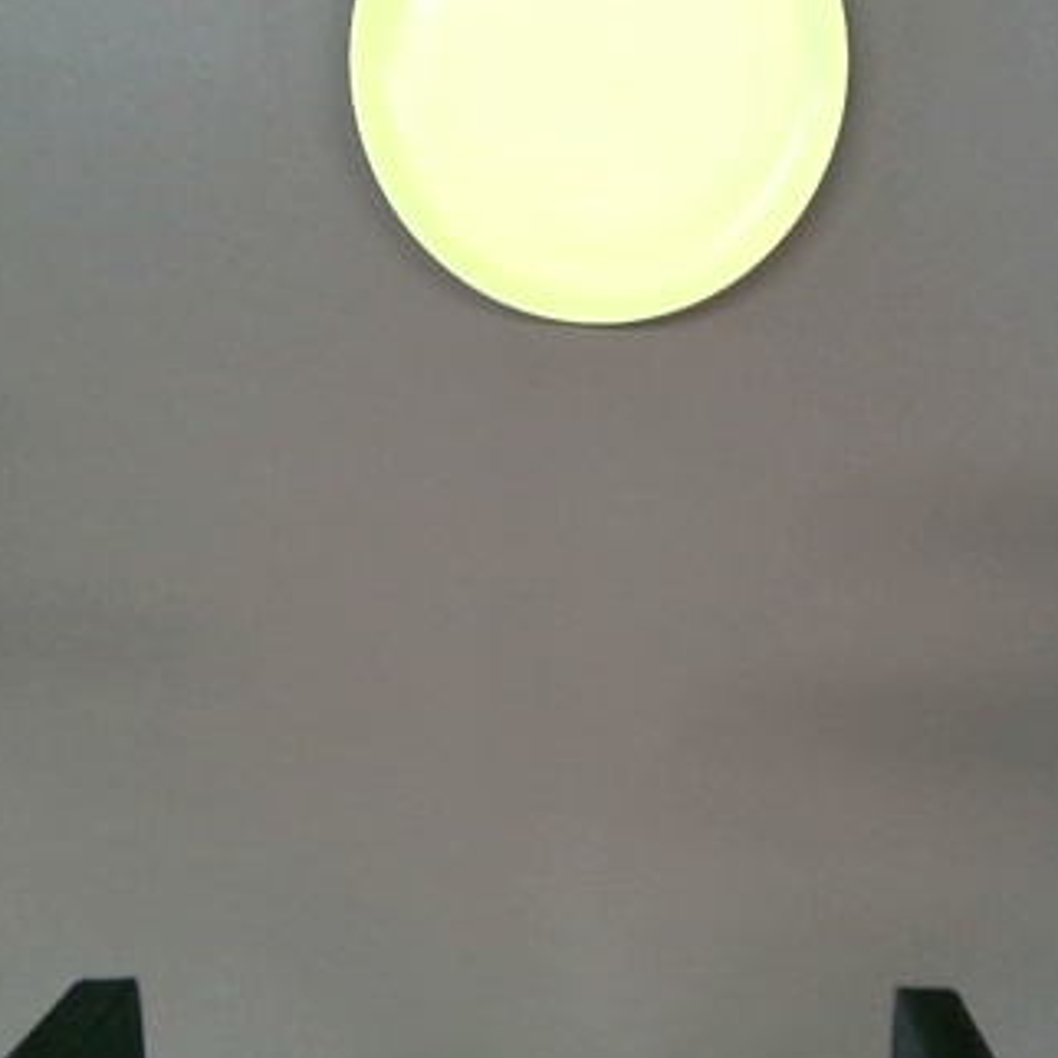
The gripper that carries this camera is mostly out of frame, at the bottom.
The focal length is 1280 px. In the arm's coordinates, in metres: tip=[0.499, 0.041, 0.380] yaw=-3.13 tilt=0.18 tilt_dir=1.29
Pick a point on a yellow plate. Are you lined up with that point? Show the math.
Yellow plate: at (596, 18)
Where the gripper would land: (627, 442)
Error right in the image ≈ -0.010 m
Error up in the image ≈ 0.164 m
Image right, in the arm's axes = (cos(yaw), sin(yaw)) = (cos(-3.13), sin(-3.13)) = (-1.000, -0.012)
Image up, in the arm's axes = (-sin(yaw), cos(yaw)) = (0.012, -1.000)
Move = error right × image right + error up × image up = -0.010 × (-1.000, -0.012) + 0.164 × (0.012, -1.000) = (0.012, -0.164) m
New position = tip + move = (0.499, 0.041) + (0.012, -0.164) = (0.511, -0.123) m
Length of the move = √(0.012² + (-0.164)²) = 0.164 m
Lined up (within 0.02 m)? 0.164 ≥ 0.02, so no
